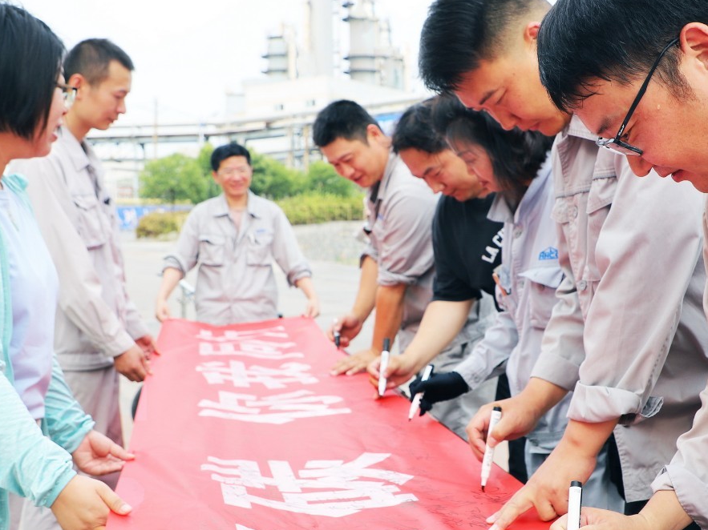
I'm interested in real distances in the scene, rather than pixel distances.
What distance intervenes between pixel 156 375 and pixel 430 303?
980 mm

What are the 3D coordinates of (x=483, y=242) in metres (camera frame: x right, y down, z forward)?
(0.39, -0.07, 2.63)

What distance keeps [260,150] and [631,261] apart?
3971 centimetres

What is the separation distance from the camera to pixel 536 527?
1502 mm

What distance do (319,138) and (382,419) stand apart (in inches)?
55.5

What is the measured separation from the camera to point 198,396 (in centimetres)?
283

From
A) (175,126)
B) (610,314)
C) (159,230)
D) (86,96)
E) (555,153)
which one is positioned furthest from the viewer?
(175,126)

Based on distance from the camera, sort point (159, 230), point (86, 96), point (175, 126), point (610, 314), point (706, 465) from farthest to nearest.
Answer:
1. point (175, 126)
2. point (159, 230)
3. point (86, 96)
4. point (610, 314)
5. point (706, 465)

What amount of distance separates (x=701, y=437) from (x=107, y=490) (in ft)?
3.18

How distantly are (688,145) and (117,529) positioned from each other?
110 centimetres

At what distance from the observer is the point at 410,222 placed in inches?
127

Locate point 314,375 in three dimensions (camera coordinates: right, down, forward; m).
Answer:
(-0.13, 0.39, 3.14)

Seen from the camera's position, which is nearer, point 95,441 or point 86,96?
point 95,441

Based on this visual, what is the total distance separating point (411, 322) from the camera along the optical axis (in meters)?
3.42

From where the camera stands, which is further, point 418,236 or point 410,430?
point 418,236

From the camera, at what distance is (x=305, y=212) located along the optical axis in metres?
20.0

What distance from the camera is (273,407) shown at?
2715 mm

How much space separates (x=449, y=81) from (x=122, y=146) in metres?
50.4

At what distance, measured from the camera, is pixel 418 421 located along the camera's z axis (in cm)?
232

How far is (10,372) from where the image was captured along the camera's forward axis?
1.62 m

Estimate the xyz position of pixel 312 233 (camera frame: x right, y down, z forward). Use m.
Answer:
(-0.84, -0.66, 18.67)

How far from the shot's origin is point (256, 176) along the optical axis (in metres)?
24.8
